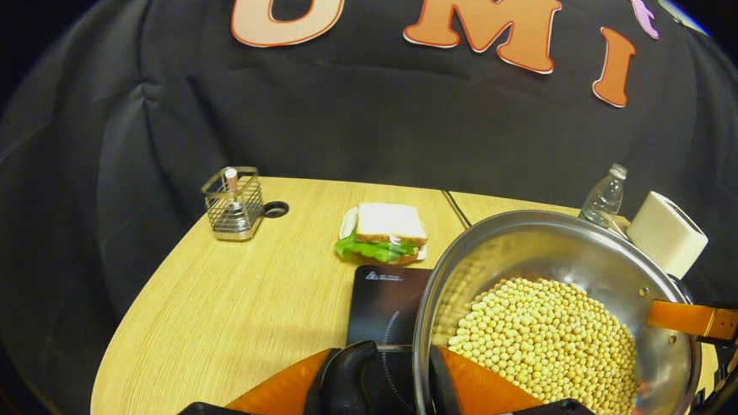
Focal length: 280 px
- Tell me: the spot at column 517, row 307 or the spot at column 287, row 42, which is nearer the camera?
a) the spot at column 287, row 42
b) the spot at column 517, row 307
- b) the spot at column 517, row 307
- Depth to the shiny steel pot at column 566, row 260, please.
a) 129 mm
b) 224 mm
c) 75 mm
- b) 224 mm
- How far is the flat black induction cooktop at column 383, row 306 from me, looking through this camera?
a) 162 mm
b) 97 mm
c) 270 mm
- c) 270 mm
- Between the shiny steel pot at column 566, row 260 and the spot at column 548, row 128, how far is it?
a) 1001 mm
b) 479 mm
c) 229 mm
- b) 479 mm
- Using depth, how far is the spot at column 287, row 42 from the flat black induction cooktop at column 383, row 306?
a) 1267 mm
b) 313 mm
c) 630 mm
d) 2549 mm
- c) 630 mm
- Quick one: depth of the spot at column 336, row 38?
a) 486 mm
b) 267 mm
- a) 486 mm
